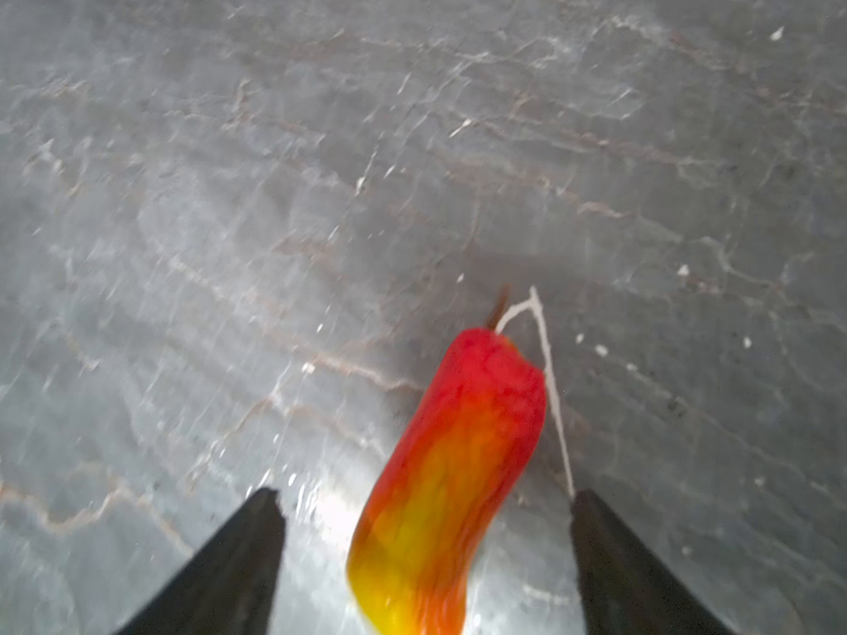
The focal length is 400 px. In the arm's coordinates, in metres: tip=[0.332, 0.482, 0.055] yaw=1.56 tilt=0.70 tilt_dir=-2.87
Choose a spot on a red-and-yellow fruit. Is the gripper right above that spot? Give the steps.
Red-and-yellow fruit: pixel (454, 465)
Spot straight below the gripper: (433, 500)
Offset right in the image ≈ 0.006 m
Offset up in the image ≈ 0.007 m
Image right, in the arm's axes = (cos(yaw), sin(yaw)) = (cos(1.56), sin(1.56)) = (0.011, 1.000)
Image up, in the arm's axes = (-sin(yaw), cos(yaw)) = (-1.000, 0.011)
Move = offset right * image right + offset up * image up = 0.006 * (0.011, 1.000) + 0.007 * (-1.000, 0.011) = (-0.007, 0.006) m
Target = tip + move = (0.332, 0.482) + (-0.007, 0.006) = (0.325, 0.488) m
Length of the move = sqrt((-0.007)^2 + 0.006^2) = 0.009 m
Lined up (within 0.02 m)? 0.009 < 0.02, so yes
